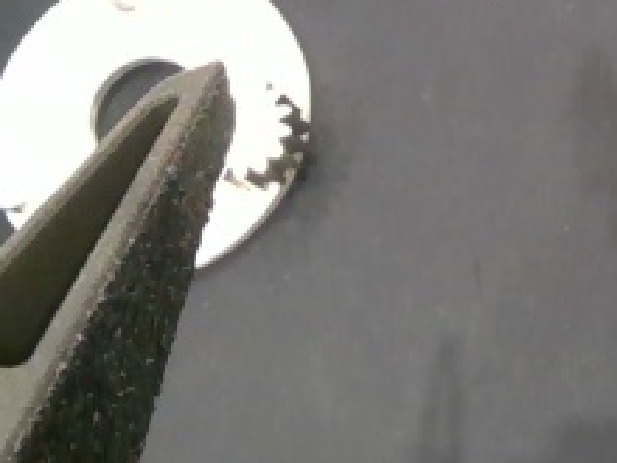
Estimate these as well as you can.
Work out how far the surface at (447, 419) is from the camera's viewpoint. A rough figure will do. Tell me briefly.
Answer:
Approximately 35 cm.
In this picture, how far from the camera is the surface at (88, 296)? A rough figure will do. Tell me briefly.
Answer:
Roughly 9 cm.
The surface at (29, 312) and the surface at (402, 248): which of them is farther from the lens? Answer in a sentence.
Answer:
The surface at (402, 248) is further.
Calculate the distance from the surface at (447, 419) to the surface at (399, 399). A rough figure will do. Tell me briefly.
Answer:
Close to 2 cm.
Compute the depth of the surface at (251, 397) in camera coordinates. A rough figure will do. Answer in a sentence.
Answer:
It's roughly 37 cm from the lens.
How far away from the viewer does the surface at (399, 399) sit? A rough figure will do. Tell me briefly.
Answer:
Maybe 36 cm.
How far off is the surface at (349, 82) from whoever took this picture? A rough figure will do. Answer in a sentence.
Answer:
The camera is 38 cm from the surface at (349, 82).
